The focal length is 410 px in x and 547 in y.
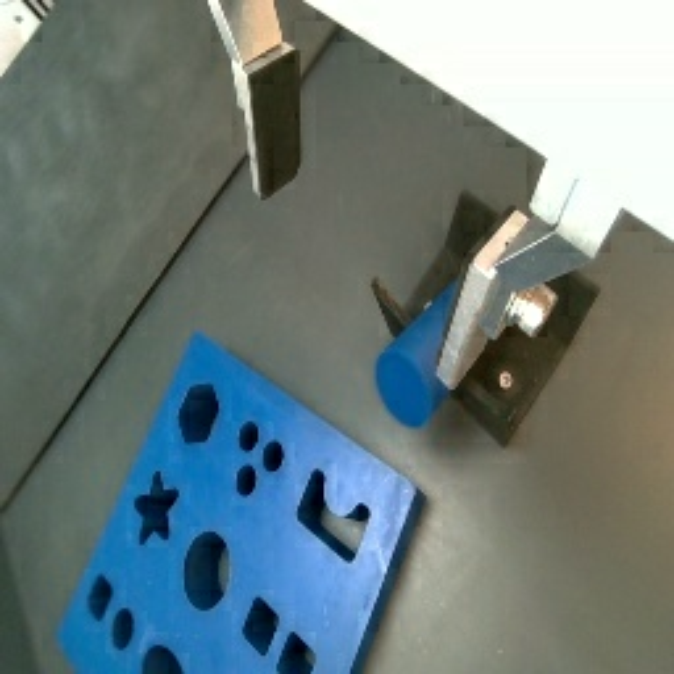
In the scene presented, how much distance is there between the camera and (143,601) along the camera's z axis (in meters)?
0.329

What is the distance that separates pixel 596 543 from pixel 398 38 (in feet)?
0.994

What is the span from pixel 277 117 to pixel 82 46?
16.18 inches

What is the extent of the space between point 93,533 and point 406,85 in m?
0.486

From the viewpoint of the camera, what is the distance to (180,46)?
446mm

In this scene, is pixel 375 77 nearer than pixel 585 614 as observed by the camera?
No

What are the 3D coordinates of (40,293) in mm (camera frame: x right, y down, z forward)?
(-315, -38, 446)

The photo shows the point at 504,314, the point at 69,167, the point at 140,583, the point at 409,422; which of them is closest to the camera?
the point at 504,314

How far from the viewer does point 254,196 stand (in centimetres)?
47.5

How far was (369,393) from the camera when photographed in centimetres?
36.5

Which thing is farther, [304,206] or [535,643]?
[304,206]

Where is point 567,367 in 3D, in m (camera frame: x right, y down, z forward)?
(0.185, 0.016, 0.317)

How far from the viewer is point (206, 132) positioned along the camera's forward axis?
47.0 cm

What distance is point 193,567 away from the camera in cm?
33.4

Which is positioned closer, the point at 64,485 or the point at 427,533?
the point at 427,533

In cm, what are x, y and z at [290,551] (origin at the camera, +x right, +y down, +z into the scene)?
(-2.8, 11.6, 30.0)

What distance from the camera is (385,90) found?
45.2 cm

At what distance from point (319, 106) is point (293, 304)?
0.617 ft

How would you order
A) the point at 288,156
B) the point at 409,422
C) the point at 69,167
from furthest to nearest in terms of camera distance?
the point at 69,167 > the point at 409,422 > the point at 288,156

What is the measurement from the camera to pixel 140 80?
442 mm

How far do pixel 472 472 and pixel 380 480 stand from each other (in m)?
0.080

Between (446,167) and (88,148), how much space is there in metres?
0.376

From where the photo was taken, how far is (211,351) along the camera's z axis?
373mm
